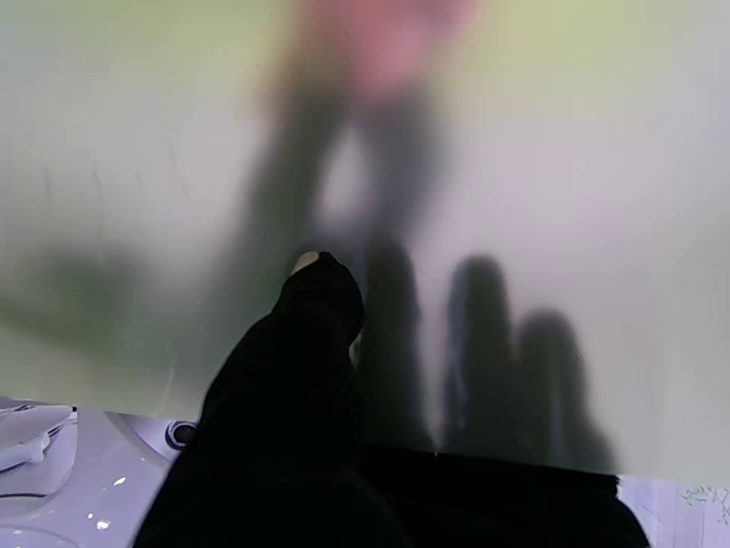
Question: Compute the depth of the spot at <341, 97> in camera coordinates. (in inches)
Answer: 5.5

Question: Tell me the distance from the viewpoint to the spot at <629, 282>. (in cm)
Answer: 12.5

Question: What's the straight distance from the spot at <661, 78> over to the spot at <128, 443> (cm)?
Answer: 21.8

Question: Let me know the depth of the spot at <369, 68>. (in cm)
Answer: 13.9

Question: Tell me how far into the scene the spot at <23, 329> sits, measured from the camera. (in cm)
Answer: 13.9

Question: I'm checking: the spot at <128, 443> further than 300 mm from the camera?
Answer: nope

